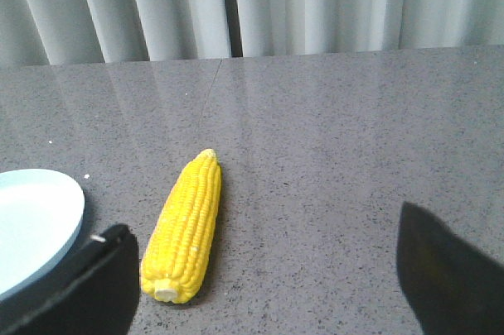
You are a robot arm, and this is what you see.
Left/right direction to push the plate at pixel (41, 199) to the corn: right.
the on-screen vertical direction for getting the corn to the plate at pixel (41, 199) is up
